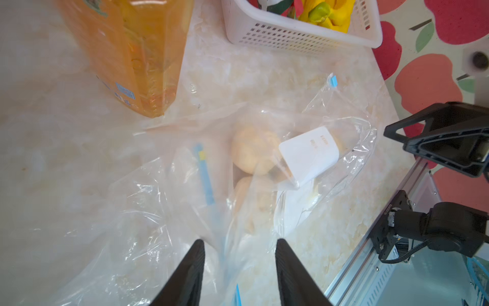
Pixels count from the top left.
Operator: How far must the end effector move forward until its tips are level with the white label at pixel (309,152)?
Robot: Measured along the approach axis, the fingertips are short of the white label at pixel (309,152) by 0.110 m.
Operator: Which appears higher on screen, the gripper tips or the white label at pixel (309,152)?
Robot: The white label at pixel (309,152) is higher in the frame.
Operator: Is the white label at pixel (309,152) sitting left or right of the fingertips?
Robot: Relative to the gripper, the white label at pixel (309,152) is on the right.
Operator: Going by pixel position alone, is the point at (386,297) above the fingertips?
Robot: No.
